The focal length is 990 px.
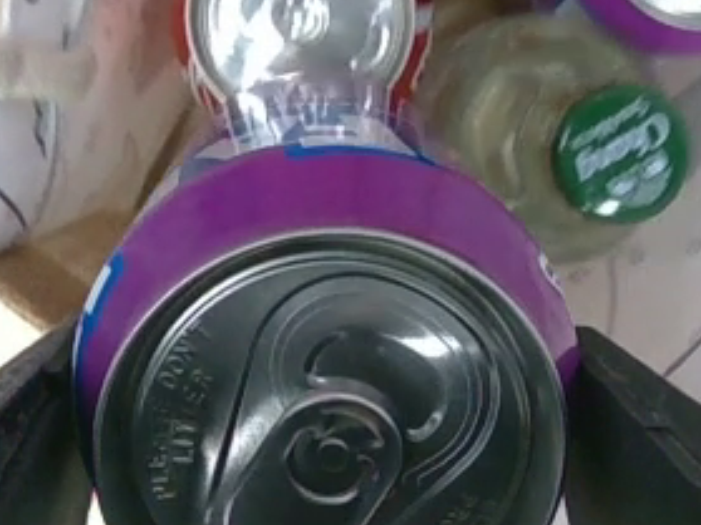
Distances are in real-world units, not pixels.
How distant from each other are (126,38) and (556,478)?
0.167 metres

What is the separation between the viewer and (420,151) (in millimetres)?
127

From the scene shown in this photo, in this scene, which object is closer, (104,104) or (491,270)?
(491,270)

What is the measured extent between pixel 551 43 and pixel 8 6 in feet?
0.395

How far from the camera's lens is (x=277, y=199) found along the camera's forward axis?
0.369ft

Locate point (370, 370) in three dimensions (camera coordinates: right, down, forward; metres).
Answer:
(0.002, 0.012, 0.113)

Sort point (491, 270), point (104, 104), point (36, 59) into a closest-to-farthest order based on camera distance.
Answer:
point (491, 270) < point (36, 59) < point (104, 104)

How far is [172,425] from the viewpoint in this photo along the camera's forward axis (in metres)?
0.112

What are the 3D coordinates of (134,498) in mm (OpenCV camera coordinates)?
(-25, 27, 115)

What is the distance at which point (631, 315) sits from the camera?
26.0 centimetres

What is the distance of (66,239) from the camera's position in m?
0.226

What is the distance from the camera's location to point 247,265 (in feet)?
0.355

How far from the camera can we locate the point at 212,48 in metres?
0.230

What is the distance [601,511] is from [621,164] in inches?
3.31

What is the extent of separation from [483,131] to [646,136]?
0.047 meters

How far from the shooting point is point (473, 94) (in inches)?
9.05

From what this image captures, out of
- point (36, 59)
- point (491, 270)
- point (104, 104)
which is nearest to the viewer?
point (491, 270)

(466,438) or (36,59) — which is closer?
(466,438)

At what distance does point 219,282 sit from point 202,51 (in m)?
0.134

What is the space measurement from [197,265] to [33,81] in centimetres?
10.9

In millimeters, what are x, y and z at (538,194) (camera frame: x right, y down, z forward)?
(38, -14, 200)

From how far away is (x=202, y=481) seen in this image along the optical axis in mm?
114
